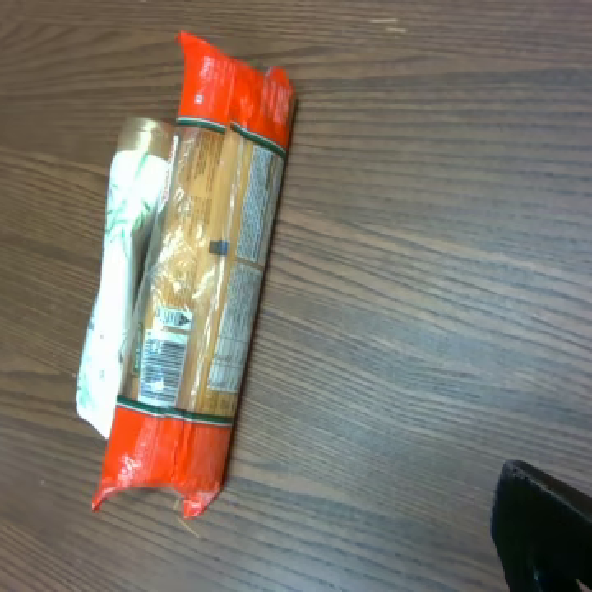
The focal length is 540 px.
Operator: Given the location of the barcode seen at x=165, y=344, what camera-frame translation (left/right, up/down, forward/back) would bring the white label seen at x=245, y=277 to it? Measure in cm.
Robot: left: 4.9, down: 4.1, back: 2.4
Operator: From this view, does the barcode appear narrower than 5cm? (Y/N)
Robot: Y
